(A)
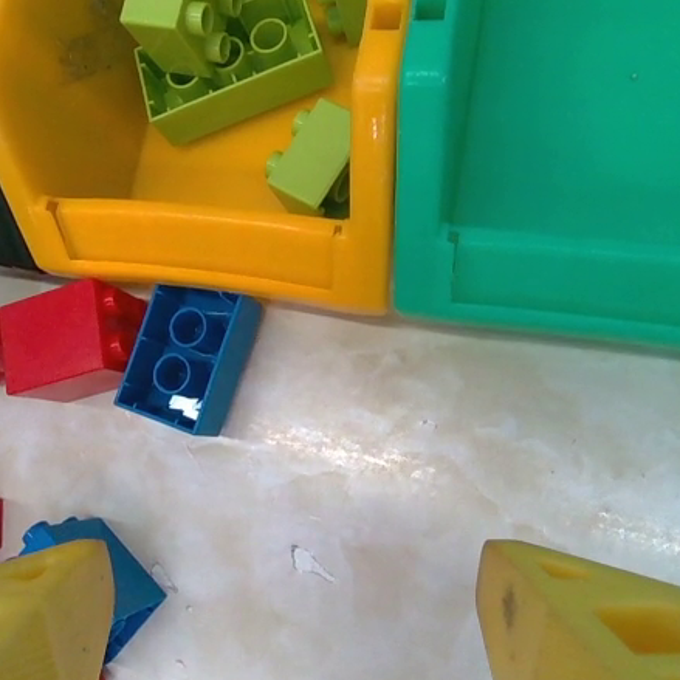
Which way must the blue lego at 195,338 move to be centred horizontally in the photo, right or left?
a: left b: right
b
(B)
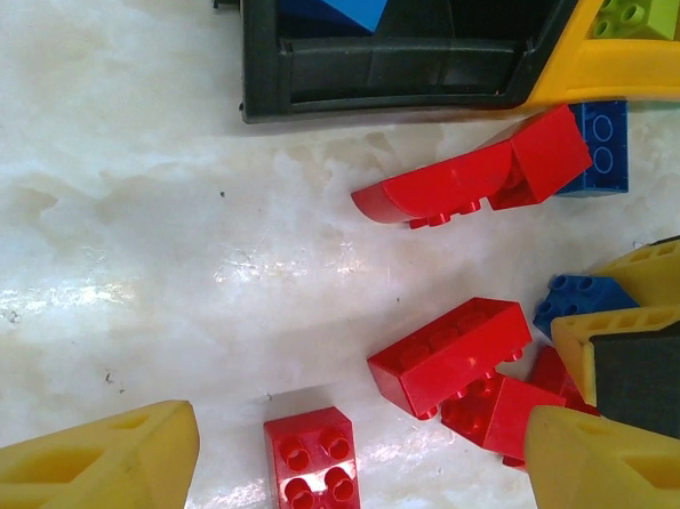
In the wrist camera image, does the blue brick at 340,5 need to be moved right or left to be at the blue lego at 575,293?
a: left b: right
b
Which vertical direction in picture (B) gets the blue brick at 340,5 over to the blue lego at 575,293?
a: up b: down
b
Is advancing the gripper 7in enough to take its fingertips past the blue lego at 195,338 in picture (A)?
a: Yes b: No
a
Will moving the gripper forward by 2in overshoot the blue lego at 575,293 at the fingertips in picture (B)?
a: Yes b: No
b
